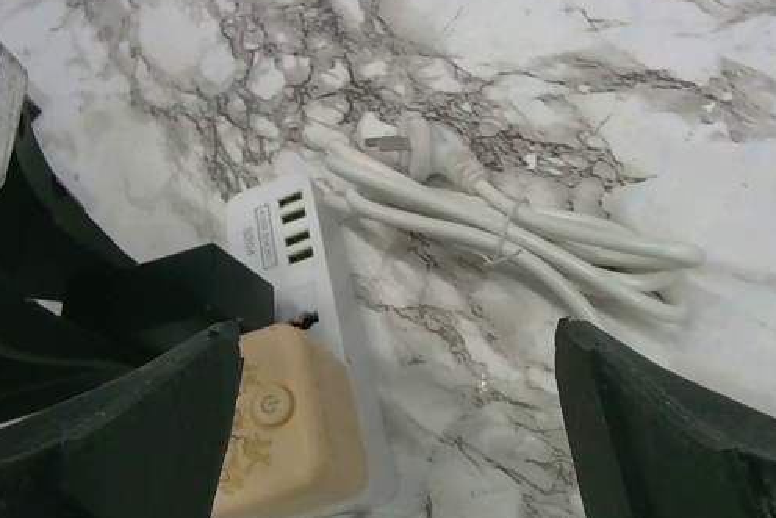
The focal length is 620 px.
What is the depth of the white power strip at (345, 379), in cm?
29.3
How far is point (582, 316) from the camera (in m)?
0.253
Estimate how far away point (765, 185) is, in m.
0.267
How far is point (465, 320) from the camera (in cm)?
28.4
